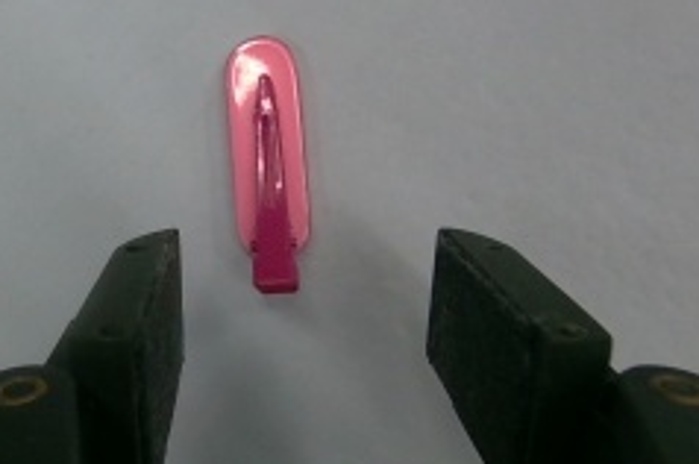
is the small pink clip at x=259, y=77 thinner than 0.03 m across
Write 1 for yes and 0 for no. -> 1
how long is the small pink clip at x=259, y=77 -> Lengthwise, the small pink clip at x=259, y=77 comes in at around 0.051 m.
